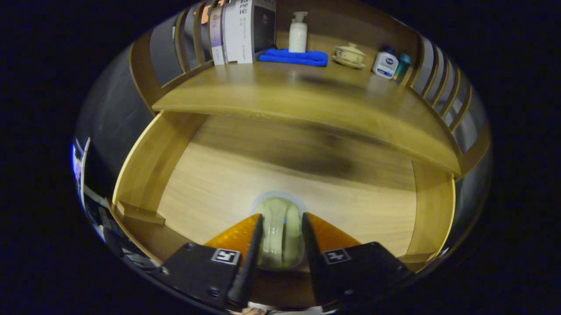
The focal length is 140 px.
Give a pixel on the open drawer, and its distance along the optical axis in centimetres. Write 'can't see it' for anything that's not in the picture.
(228, 183), 21.0 cm
